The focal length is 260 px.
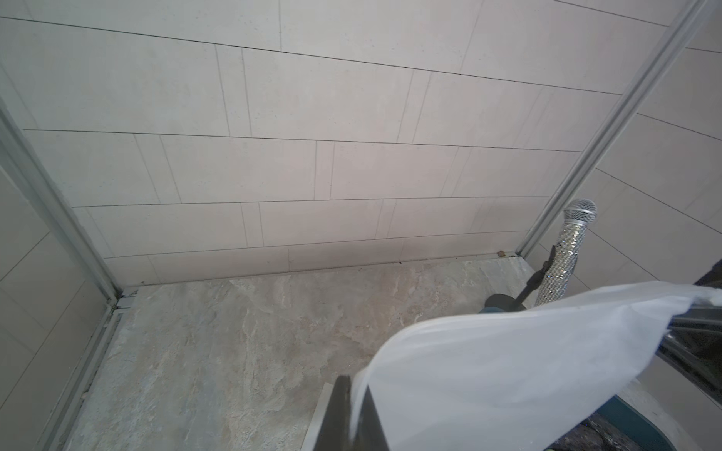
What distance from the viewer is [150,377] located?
1.406ft

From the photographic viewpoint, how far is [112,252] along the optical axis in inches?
20.94

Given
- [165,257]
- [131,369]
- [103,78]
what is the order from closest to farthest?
1. [103,78]
2. [131,369]
3. [165,257]

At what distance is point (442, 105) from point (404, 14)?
0.17 metres

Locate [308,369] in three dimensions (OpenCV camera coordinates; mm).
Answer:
(-103, 261, 483)

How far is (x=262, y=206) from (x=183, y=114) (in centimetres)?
21.0

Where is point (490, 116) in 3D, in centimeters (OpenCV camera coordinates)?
(28.2, -22.3, 58.7)

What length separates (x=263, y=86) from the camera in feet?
1.51

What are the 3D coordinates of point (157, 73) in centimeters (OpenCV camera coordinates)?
(-32.1, -22.4, 40.9)

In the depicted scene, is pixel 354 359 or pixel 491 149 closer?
pixel 354 359

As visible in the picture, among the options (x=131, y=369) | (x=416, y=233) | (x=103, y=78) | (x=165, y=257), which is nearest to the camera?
(x=103, y=78)

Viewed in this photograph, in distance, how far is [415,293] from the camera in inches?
26.24

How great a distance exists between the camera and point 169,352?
465 millimetres

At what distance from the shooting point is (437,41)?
47.6cm

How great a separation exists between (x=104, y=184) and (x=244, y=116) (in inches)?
11.38

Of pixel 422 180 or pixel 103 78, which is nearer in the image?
pixel 103 78

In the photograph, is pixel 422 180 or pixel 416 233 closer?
pixel 422 180

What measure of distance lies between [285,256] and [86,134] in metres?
0.42

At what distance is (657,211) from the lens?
1.982 feet

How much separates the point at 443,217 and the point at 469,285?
0.19m

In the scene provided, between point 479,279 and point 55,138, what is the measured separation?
37.22 inches

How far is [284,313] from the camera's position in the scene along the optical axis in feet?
1.85

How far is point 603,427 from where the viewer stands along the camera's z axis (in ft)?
1.51
